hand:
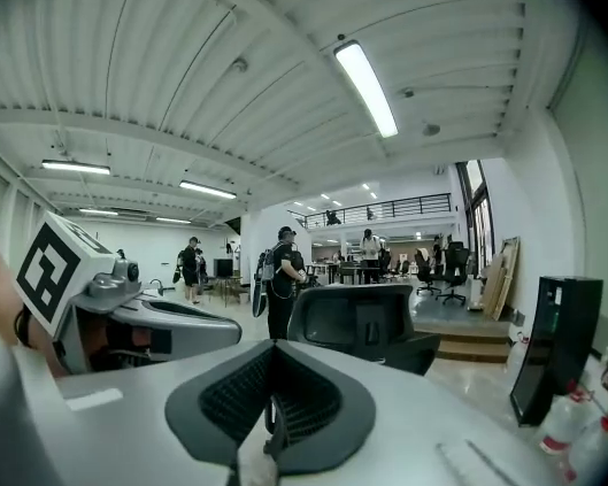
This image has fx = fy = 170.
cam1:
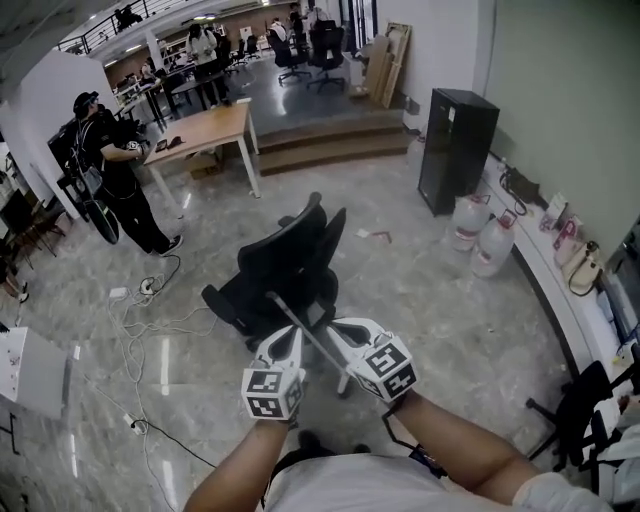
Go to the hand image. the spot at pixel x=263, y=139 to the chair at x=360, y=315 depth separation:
201 cm
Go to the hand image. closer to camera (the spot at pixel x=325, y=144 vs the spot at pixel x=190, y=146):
the spot at pixel x=190, y=146
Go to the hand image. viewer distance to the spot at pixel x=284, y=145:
254 cm
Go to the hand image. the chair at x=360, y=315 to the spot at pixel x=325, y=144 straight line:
280 cm
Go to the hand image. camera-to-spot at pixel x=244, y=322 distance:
308 cm
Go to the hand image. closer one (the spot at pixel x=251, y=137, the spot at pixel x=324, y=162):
the spot at pixel x=251, y=137
